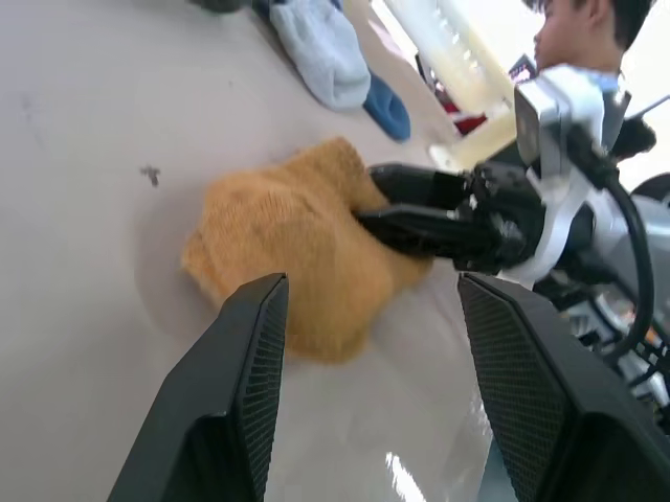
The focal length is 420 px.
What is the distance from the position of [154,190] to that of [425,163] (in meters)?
0.333

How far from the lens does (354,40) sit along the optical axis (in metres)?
0.330

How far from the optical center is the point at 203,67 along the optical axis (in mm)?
205

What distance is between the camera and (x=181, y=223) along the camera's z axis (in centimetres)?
14.0

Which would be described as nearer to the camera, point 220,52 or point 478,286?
point 478,286

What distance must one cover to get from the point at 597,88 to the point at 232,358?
207 mm

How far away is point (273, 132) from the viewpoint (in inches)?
8.77

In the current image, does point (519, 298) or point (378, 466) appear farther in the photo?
point (378, 466)

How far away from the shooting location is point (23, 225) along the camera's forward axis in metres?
0.103

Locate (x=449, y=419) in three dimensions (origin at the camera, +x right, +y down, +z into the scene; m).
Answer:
(0.056, 0.083, 0.203)

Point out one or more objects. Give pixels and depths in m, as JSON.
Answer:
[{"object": "person", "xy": [581, 36], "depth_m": 0.821}]

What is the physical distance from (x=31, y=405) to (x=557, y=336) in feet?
0.340

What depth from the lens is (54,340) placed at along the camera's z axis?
0.094m

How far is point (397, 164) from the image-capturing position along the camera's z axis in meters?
0.252

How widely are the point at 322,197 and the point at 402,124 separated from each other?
0.216m

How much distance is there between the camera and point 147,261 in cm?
12.4

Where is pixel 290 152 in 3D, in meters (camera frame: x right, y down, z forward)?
(-0.025, -0.056, 0.226)

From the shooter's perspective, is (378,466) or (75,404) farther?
(378,466)
